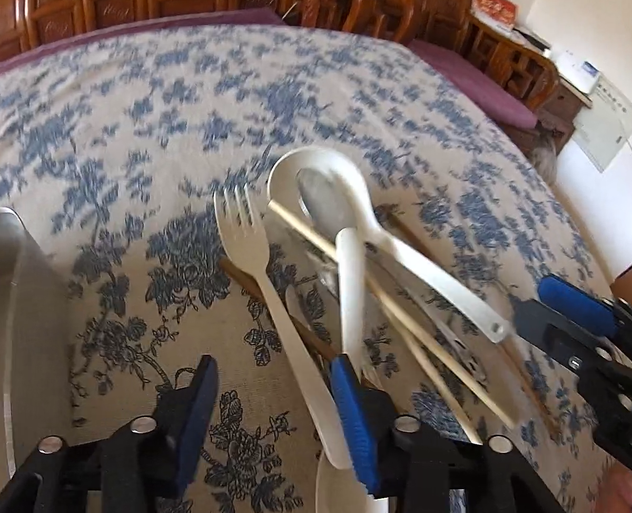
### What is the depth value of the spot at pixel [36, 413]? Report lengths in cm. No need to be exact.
Around 7 centimetres

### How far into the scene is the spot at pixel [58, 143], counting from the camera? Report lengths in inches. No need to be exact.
Around 8 inches

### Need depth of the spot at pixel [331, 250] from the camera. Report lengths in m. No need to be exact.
Around 0.16 metres

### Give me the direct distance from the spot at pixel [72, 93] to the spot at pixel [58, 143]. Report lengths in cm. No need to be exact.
Around 11 centimetres

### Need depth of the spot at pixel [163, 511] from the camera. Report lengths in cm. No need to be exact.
Around 9 centimetres

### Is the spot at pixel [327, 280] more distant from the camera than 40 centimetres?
No

